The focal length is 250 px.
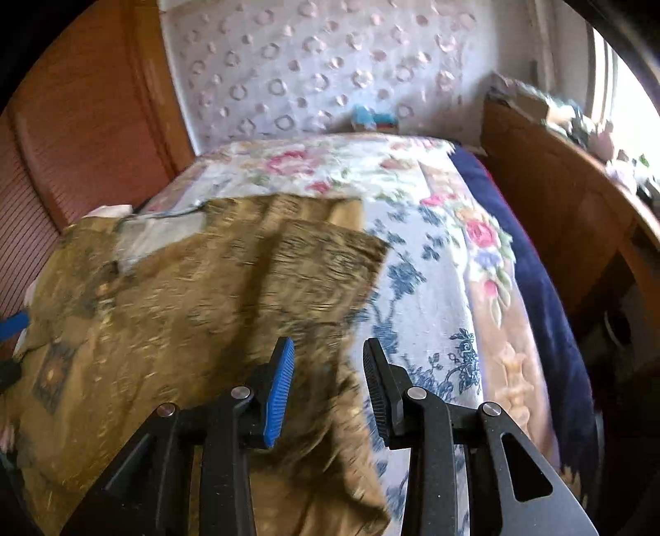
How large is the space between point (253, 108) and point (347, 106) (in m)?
0.717

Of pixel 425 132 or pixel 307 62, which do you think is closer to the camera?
pixel 307 62

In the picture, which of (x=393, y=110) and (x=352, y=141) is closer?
(x=352, y=141)

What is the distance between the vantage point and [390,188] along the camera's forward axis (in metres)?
0.787

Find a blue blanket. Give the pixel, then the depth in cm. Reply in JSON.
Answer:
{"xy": [532, 264], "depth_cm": 52.2}

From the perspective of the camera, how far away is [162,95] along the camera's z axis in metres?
1.240

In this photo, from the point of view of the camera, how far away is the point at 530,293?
1.553 feet

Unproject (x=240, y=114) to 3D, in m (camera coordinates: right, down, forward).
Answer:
(-0.676, -1.326, 1.621)

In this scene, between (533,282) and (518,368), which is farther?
(533,282)

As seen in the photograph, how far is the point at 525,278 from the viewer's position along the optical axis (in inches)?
19.79

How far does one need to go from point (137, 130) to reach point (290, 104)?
116.5 centimetres

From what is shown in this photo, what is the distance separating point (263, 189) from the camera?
0.860 meters

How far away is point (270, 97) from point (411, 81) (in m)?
1.027

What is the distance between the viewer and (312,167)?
94.7 centimetres

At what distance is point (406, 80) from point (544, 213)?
1.257 metres

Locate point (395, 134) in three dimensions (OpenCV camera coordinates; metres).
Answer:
(0.441, -0.965, 1.422)

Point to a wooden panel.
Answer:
(83, 136)

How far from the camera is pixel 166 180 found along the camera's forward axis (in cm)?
104.7

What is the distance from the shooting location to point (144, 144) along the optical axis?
0.846m
